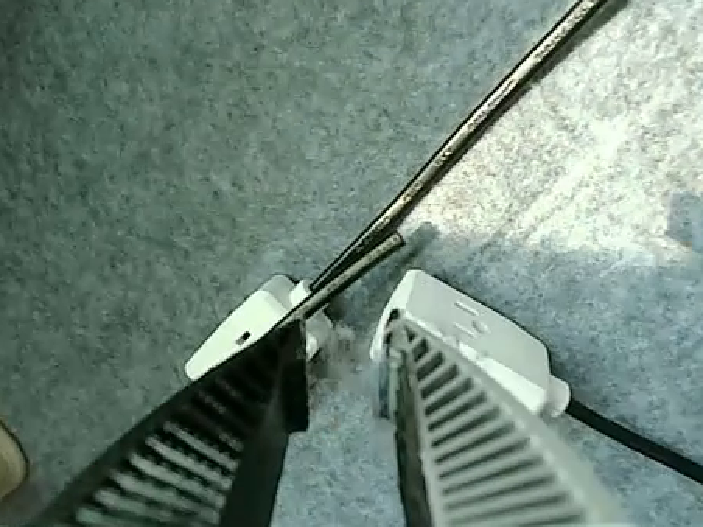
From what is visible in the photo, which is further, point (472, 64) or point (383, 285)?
point (383, 285)

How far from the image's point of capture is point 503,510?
3.40 inches

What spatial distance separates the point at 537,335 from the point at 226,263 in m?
0.109

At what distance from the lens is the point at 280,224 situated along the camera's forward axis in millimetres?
233

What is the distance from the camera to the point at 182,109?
0.230 m

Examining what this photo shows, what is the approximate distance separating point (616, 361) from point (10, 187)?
0.751ft

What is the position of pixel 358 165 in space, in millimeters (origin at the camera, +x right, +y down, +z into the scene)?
(2, -30, 214)

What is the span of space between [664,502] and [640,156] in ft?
0.354

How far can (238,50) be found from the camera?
0.214 m

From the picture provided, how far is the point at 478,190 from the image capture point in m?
0.203

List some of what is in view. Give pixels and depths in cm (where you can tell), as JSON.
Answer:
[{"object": "grey felt-covered desk", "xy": [81, 72], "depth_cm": 24.0}, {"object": "small white plastic connector", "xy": [248, 331]}, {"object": "larger white plastic connector", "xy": [476, 336], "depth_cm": 18.9}]

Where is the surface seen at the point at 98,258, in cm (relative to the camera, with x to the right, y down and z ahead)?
(-9.8, -0.2, 27.1)

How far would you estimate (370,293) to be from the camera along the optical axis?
0.757 feet

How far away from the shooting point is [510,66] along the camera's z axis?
186mm

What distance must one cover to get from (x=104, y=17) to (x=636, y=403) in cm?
20.5

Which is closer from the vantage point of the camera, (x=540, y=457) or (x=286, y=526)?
(x=540, y=457)

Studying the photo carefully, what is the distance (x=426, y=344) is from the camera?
0.415 ft
